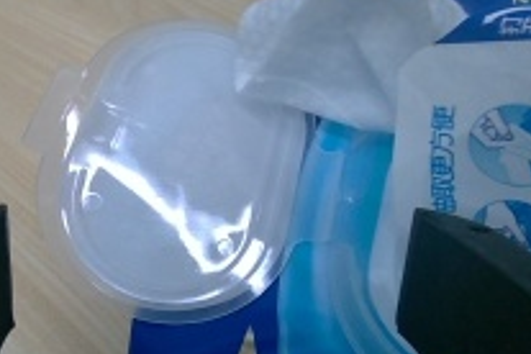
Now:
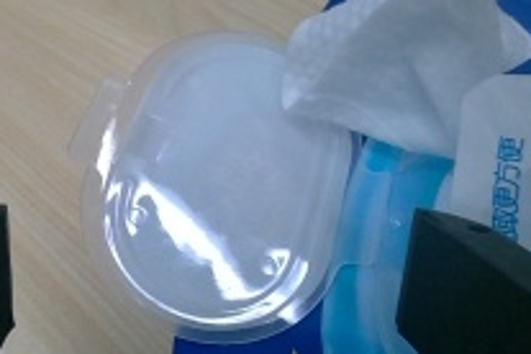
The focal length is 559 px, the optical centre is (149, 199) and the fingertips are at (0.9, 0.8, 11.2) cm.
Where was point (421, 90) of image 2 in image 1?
[366, 68]
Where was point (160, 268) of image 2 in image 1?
[116, 251]
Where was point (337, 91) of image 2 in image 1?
[286, 71]
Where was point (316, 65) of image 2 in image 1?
[265, 47]
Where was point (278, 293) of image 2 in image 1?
[234, 272]
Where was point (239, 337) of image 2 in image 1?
[195, 316]
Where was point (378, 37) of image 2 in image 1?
[320, 15]
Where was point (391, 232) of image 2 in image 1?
[344, 209]
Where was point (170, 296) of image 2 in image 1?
[127, 278]
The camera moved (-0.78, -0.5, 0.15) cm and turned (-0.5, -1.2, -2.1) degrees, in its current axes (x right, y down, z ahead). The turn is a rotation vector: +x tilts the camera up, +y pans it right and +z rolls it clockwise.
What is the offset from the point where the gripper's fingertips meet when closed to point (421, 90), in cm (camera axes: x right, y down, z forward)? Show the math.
Match in image 1: (366, 68)
Lens distortion: small
Corrected for the turn = (366, 68) rotated by (0.5, 1.2, 2.1) degrees = (385, 70)
Shift in x = 385 − 421 = -36 px
Pixels from centre = 385 − 149 = 236 px
Depth = (focal length × move right − pixels from centre × move ahead) / shift = (559 × (-0.78) − 236 × 0.15) / (-36) = (-436.02 − 35.4) / (-36) = -471.42 / (-36) = 13.1 cm
Right of the camera = (x − centre x) × depth / focal length = (421 − 149) × 13.1 / 559 = 6.4 cm
Down from the camera = (y − centre y) × depth / focal length = (90 − 199) × 13.1 / 559 = -2.6 cm
Offset = (right, down, depth) − fingertips = (6.4, -2.6, 13.1) − (0.9, 0.8, 11.2) = (5.5, -3.4, 1.9) cm
Is that point where the fingertips would close? no
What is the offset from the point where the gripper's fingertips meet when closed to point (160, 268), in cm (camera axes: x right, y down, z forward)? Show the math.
Match in image 1: (116, 251)
Lens distortion: small
Corrected for the turn = (116, 251) rotated by (0.5, 1.2, 2.1) degrees = (126, 245)
Shift in x = 126 − 160 = -34 px
Pixels from centre = 126 − 149 = -23 px
Depth = (focal length × move right − pixels from centre × move ahead) / shift = (559 × (-0.78) − (-23) × 0.15) / (-34) = (-436.02 − (-3.45)) / (-34) = -432.57 / (-34) = 12.7 cm
Right of the camera = (x − centre x) × depth / focal length = (160 − 149) × 12.7 / 559 = 0.2 cm
Down from the camera = (y − centre y) × depth / focal length = (268 − 199) × 12.7 / 559 = 1.6 cm
Offset = (right, down, depth) − fingertips = (0.2, 1.6, 12.7) − (0.9, 0.8, 11.2) = (-0.7, 0.8, 1.5) cm
Is that point where the fingertips would close? maybe
